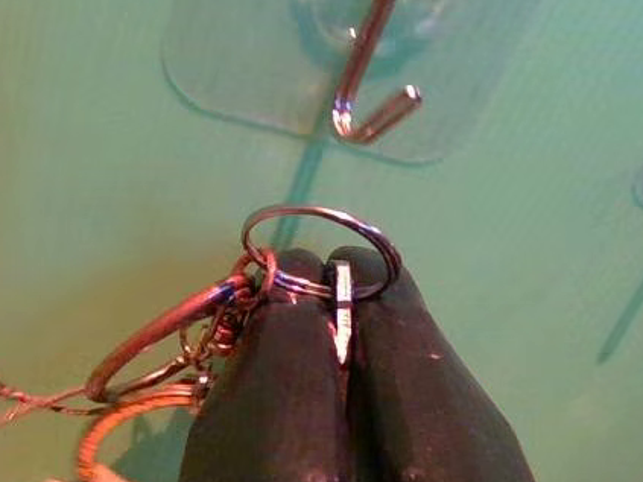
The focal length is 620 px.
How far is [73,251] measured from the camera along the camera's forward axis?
0.399 feet

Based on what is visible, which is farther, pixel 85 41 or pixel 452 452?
pixel 85 41

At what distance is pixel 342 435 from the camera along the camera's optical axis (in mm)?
66

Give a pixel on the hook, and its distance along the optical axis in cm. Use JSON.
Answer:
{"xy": [365, 50], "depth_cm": 11.3}

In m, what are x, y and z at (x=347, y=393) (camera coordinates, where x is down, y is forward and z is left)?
(0.019, 0.077, -0.003)

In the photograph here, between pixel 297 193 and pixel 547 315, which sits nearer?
pixel 297 193

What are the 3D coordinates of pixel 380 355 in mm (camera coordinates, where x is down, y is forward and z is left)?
(13, 73, -7)

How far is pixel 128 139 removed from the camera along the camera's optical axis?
0.112 metres

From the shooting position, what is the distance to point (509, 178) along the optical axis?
0.137m

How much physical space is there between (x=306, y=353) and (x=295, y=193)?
58 millimetres

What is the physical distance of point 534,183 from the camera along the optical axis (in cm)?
13.9

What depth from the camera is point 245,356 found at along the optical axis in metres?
0.073

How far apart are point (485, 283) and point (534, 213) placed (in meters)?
0.021

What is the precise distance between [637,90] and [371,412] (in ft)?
0.330

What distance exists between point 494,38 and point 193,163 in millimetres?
61

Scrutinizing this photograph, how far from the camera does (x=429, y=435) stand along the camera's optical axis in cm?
6.4

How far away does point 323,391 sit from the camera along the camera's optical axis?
6.8cm

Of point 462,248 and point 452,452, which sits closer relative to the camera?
point 452,452
